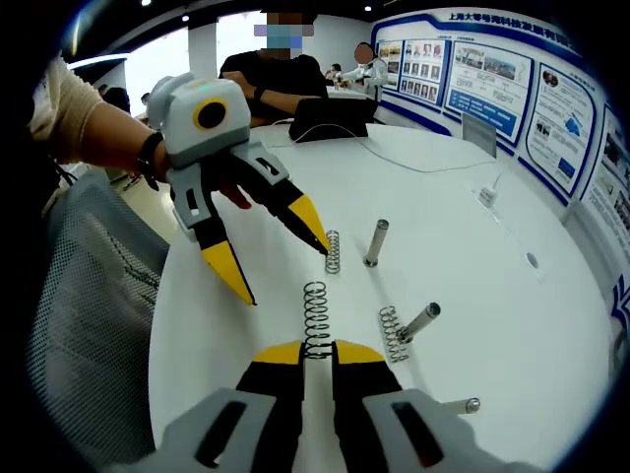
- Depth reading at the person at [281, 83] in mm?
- 529 mm
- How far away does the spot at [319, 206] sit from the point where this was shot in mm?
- 296 mm
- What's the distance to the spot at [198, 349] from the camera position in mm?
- 149 mm
